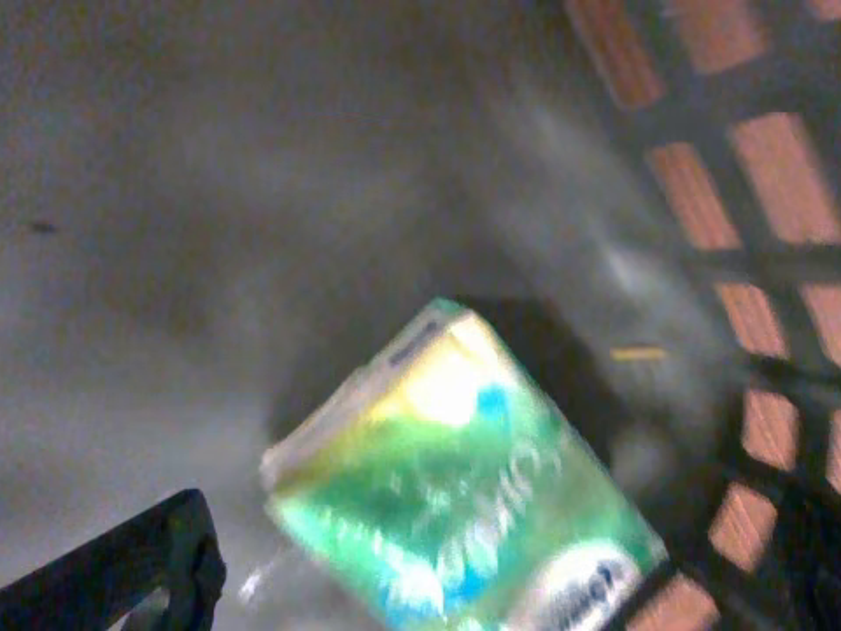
remaining stroke from the gripper tips to the green packet at pixel (445, 493) (cm) ... 0.6
the green packet at pixel (445, 493) offset from gripper (L/R) (cm; positive means right) ... -0.9
